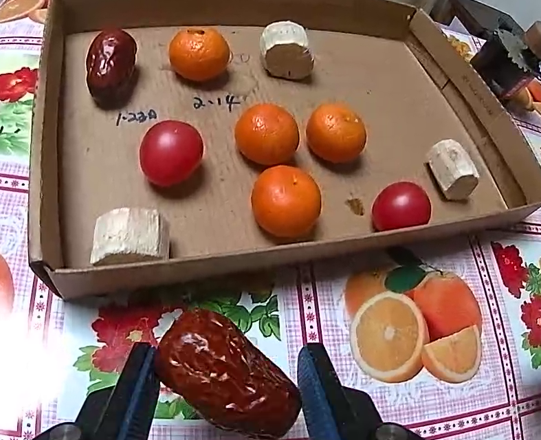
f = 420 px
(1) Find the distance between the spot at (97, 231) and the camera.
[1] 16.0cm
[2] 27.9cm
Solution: 1
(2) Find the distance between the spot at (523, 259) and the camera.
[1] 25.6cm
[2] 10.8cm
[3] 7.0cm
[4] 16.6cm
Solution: 1
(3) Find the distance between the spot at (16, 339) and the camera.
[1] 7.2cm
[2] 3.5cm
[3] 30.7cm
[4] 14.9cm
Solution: 4
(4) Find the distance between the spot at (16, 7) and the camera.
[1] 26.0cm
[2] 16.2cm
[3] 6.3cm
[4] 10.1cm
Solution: 1
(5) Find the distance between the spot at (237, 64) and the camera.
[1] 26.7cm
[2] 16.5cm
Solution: 1
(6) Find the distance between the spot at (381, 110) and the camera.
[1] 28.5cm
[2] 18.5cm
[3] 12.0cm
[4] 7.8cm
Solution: 1
